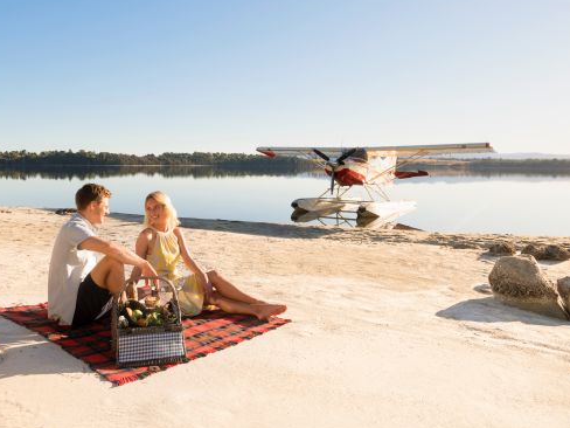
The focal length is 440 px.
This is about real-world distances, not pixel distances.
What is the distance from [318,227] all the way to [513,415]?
1204 centimetres

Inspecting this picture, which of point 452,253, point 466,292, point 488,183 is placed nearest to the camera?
point 466,292

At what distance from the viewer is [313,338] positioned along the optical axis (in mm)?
4160

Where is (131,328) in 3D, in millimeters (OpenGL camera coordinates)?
(-1160, -856, -3284)

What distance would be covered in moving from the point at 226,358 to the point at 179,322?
1.61 ft

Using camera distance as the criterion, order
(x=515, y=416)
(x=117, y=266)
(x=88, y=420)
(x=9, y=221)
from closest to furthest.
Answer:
(x=88, y=420) → (x=515, y=416) → (x=117, y=266) → (x=9, y=221)

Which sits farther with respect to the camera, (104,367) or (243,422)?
(104,367)

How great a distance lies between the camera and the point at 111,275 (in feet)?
12.1

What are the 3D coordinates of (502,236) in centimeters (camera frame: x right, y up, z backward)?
(630, -64, -1352)

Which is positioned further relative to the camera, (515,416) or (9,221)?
(9,221)

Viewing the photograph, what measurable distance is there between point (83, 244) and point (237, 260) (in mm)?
4949

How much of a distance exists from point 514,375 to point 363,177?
1644cm

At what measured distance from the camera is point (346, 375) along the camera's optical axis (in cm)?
340

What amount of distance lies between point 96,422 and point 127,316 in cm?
96

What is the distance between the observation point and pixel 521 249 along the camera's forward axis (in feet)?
36.3

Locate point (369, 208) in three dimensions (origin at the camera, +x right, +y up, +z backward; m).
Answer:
(3.27, 0.22, -17.64)

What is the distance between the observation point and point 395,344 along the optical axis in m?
4.14

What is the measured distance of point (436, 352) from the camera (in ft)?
13.1

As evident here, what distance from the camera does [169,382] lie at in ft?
10.0

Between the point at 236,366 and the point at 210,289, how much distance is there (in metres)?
1.31

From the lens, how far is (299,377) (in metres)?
3.32

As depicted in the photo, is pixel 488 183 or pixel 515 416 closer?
pixel 515 416

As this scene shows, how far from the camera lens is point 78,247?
351cm
